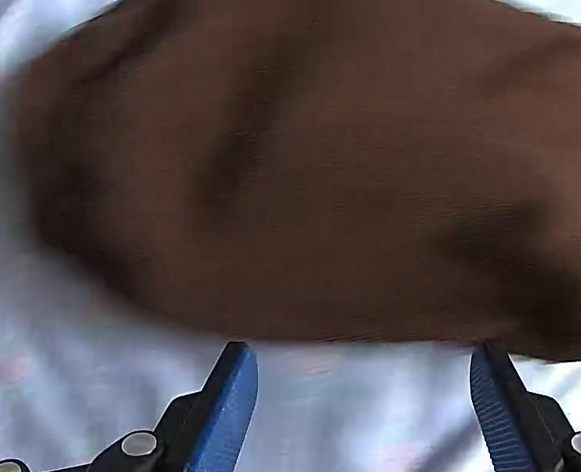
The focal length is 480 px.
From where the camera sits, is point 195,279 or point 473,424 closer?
point 195,279

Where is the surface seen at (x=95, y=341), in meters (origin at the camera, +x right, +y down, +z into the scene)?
(-0.097, 0.051, 0.220)

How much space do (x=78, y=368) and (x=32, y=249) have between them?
6.3 centimetres

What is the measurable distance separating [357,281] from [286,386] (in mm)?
63

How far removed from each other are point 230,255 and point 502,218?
0.12 meters

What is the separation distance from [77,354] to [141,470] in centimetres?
16.7

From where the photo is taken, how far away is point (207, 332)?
21.0 centimetres

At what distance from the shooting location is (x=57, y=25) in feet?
0.78

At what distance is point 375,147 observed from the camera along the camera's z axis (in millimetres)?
202

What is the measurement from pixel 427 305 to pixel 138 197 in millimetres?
134

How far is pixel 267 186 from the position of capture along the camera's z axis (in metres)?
0.20

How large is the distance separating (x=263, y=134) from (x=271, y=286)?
6.4 cm

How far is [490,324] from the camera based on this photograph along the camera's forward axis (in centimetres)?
21.5

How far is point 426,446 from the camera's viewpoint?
0.736ft

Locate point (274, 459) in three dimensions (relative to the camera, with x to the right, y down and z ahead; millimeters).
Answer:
(-11, 109, 219)

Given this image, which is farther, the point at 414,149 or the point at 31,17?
the point at 31,17

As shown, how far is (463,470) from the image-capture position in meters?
0.22

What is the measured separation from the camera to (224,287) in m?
0.20

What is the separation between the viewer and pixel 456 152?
205 millimetres

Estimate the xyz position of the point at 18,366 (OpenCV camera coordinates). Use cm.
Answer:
(-14.2, 6.6, 21.5)
